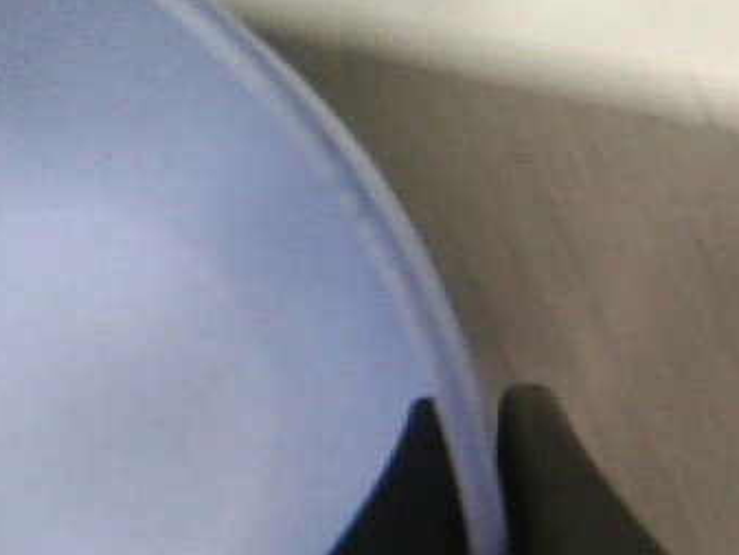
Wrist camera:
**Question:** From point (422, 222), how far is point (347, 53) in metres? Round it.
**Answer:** roughly 0.09 meters

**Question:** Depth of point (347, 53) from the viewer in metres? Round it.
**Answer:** It's 0.44 meters away.

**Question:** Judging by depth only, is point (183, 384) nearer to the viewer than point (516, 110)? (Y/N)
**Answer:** Y

